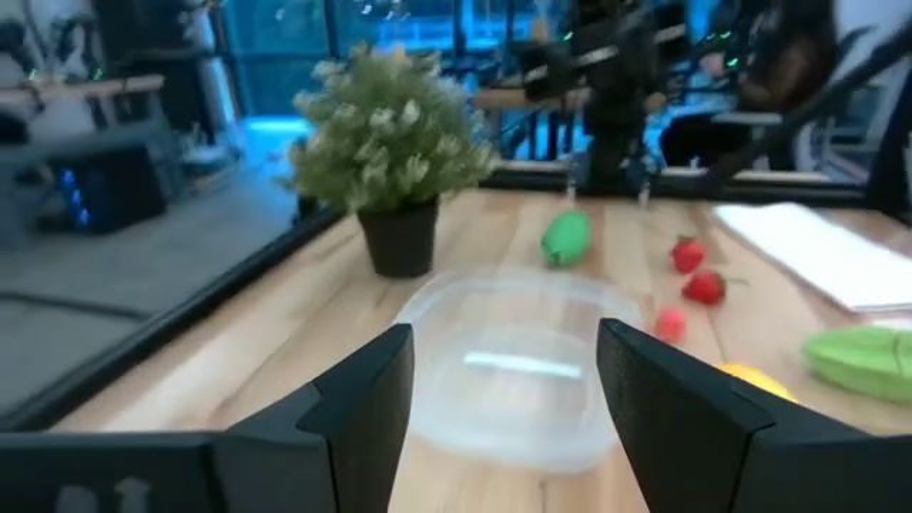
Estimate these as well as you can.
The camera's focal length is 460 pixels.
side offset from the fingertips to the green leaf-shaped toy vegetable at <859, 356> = 25.8 cm to the right
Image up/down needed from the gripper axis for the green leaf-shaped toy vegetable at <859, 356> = Down
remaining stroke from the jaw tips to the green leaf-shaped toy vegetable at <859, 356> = 17.1 cm
